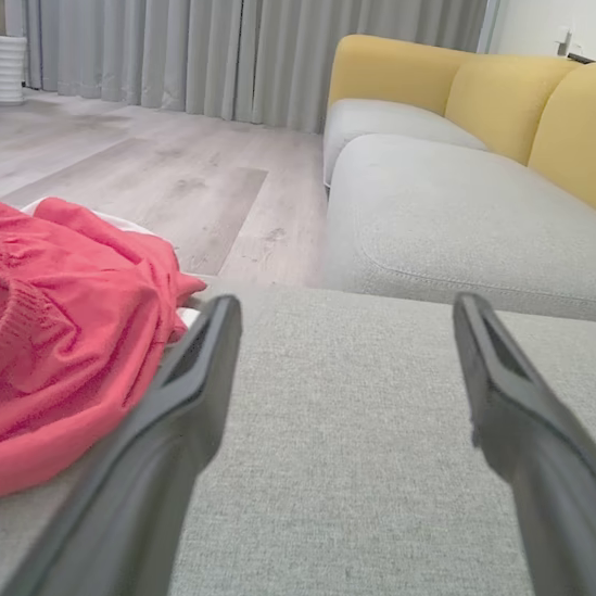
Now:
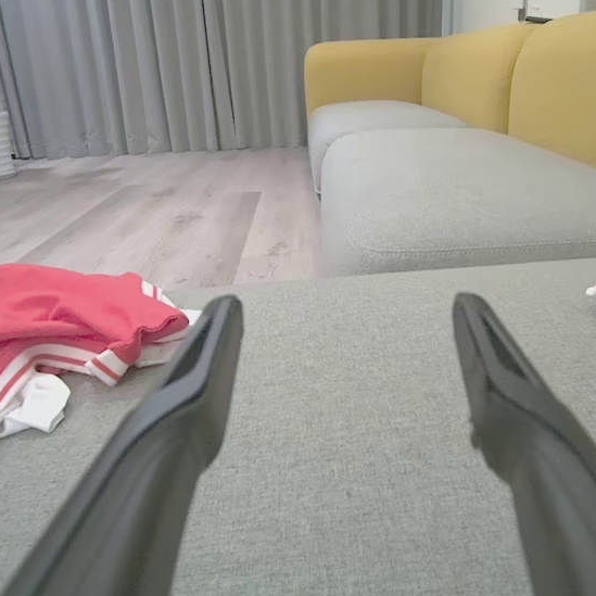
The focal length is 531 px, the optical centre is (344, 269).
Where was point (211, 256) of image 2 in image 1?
[207, 229]
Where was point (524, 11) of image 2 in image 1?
[566, 46]
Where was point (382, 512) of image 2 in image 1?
out of view
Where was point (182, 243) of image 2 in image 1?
[180, 209]
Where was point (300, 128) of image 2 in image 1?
[318, 115]
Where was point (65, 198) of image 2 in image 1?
[69, 138]
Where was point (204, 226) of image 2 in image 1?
[205, 196]
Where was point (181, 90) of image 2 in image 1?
[207, 52]
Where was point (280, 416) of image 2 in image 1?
[278, 458]
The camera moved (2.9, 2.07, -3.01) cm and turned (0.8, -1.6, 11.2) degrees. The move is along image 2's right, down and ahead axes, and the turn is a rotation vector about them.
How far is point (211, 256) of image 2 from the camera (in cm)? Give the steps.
Match in image 1: (207, 229)
Lens distortion: small
With the camera's turn undone = (207, 229) rotated by (-0.8, 1.6, -11.2) degrees = (218, 262)
Disparity in x = 218 − 211 = 7 px, too small to triangulate
Estimated depth ≈ 168.5 cm
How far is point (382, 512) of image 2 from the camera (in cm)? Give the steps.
Match in image 1: out of view, so can't triangulate
Estimated depth ≈ 23.2 cm
